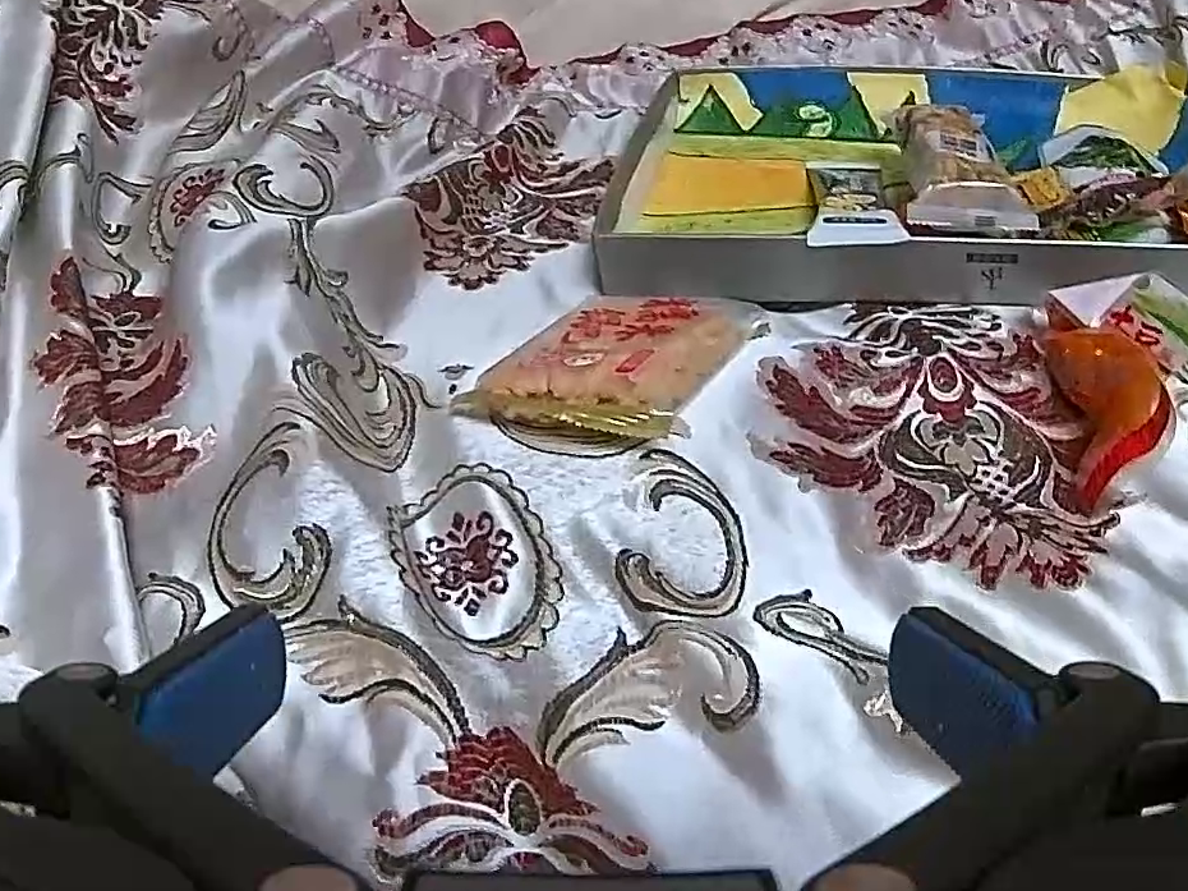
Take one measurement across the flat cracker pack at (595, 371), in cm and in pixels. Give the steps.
True size ≈ 8.9 cm
Opposite edges: (486, 371), (719, 371)
Size in the image = 719 - 486 = 233 px
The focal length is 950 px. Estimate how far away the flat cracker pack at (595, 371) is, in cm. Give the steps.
Depth = focal length · true size / size in the image = 950 · 8.9 / 233 = 36.3 cm
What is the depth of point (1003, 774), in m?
0.07
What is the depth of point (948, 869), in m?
0.06
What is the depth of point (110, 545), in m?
0.28
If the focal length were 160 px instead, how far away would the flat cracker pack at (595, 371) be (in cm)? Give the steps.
Depth = focal length · true size / size in the image = 160 · 8.9 / 233 = 6.1 cm
